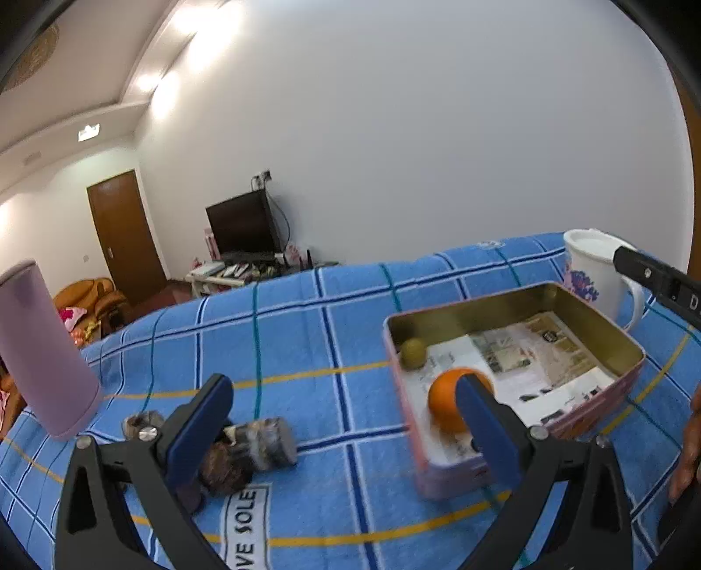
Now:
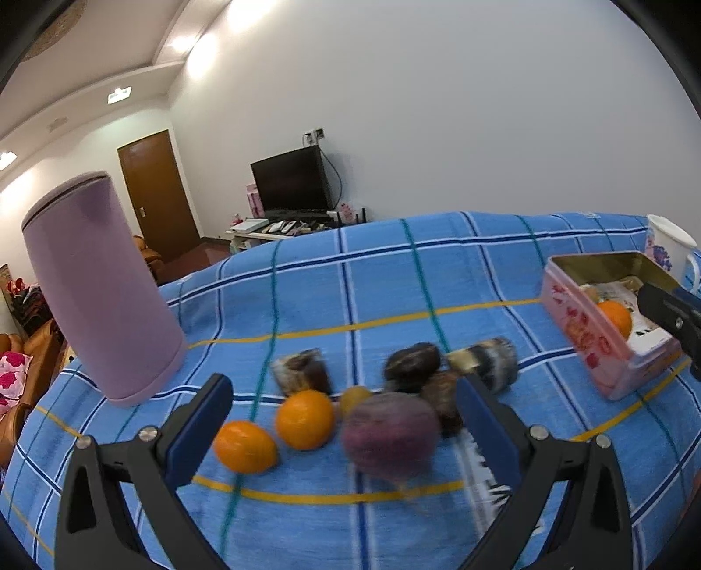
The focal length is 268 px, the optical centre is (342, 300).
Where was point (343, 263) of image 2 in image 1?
[198, 334]
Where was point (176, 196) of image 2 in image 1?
[142, 237]
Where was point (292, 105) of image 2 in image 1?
[242, 147]
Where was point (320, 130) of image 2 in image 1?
[267, 173]
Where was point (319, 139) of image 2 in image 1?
[266, 181]
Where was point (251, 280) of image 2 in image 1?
[139, 346]
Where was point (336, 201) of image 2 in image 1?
[285, 242]
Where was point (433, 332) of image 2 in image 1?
[254, 401]
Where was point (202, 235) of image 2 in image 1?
[168, 277]
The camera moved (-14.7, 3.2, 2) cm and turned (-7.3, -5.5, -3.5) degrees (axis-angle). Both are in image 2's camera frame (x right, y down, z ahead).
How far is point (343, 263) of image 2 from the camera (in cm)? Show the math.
In image 1: (198, 334)
Lens distortion: too large to triangulate
Depth ≈ 28.7 cm
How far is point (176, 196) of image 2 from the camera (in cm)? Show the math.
In image 1: (142, 237)
Lens distortion: too large to triangulate
Depth ≈ 345.4 cm
